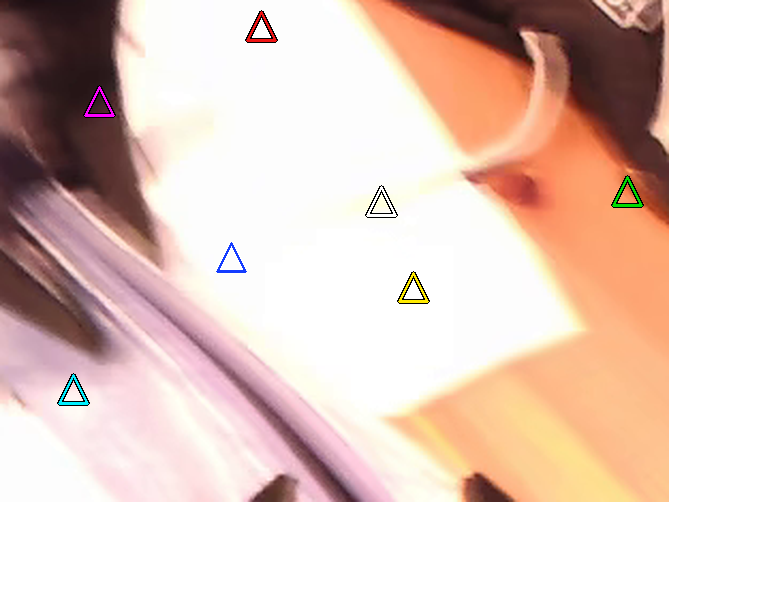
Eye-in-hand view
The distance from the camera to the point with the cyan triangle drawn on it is 28.6 cm.
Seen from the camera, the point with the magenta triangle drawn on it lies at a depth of 21.0 cm.
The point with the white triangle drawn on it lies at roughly 33.5 cm from the camera.
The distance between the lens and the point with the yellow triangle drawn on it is 31.6 cm.
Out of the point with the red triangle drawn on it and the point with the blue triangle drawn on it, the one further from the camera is the point with the red triangle drawn on it.
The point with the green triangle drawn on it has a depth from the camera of 34.2 cm.
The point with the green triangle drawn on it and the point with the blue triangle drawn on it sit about 14.1 cm from each other.
